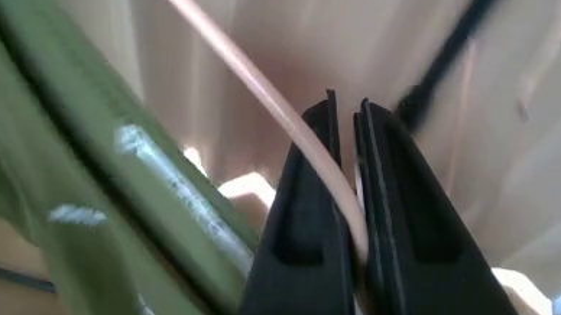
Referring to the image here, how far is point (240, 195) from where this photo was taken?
117.0 centimetres

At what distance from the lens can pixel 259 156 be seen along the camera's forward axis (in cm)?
109.4

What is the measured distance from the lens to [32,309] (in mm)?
995

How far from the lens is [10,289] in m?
1.00

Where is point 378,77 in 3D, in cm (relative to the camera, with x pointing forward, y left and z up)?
(81.2, -17.2, 14.0)

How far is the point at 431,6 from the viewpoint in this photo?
2.197 feet

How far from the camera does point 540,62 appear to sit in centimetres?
75.1

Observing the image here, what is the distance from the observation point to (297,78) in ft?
2.76

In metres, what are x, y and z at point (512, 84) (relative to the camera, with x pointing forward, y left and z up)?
(0.805, -0.413, 0.129)

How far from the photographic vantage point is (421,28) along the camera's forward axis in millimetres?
709

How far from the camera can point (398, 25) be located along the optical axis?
705mm
